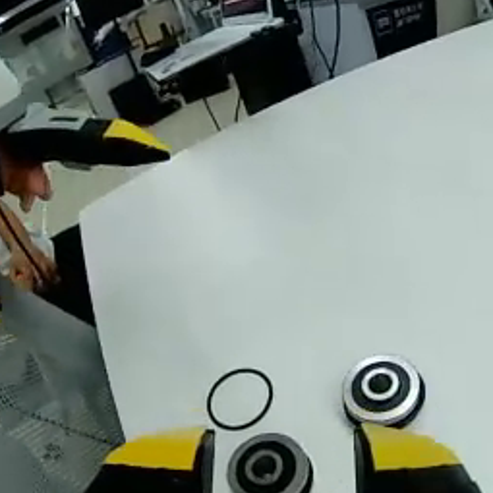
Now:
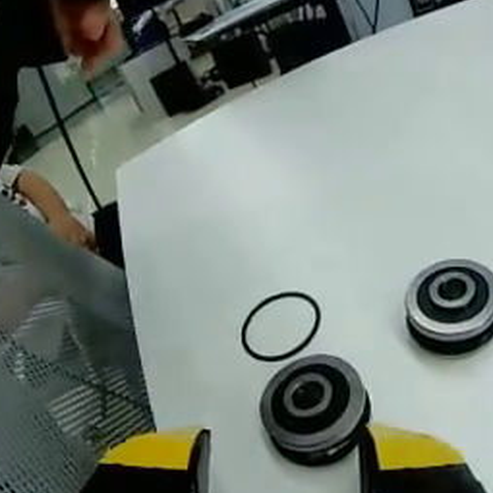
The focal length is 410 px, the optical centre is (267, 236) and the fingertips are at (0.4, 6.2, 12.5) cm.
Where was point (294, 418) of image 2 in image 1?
[254, 484]
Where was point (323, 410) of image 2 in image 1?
[276, 480]
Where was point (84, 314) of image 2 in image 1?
[59, 366]
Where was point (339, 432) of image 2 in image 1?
out of view
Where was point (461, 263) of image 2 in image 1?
[389, 359]
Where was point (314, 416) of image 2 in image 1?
[269, 484]
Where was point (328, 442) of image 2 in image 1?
out of view
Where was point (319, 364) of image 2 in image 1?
[272, 441]
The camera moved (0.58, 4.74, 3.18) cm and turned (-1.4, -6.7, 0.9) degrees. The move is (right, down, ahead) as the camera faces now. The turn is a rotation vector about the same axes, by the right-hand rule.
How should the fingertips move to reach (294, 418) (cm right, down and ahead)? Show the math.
In image 1: (254, 484)
Lens distortion: too large to triangulate
Depth by eye ≈ 14.0 cm
Right of the camera ≈ 1.0 cm
Down from the camera ≈ 6.7 cm
Offset = (right, down, depth) - fingertips = (1.0, 6.7, 14.0) - (0.4, 6.2, 12.5) = (0.6, 0.5, 1.5) cm
Is that point where the fingertips would close? maybe
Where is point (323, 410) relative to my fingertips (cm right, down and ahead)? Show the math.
In image 1: (276, 480)
Lens distortion: too large to triangulate
Depth by eye ≈ 13.7 cm
Right of the camera ≈ 2.0 cm
Down from the camera ≈ 6.3 cm
Offset = (right, down, depth) - fingertips = (2.0, 6.3, 13.7) - (0.4, 6.2, 12.5) = (1.6, 0.1, 1.2) cm
Is that point where the fingertips would close? maybe
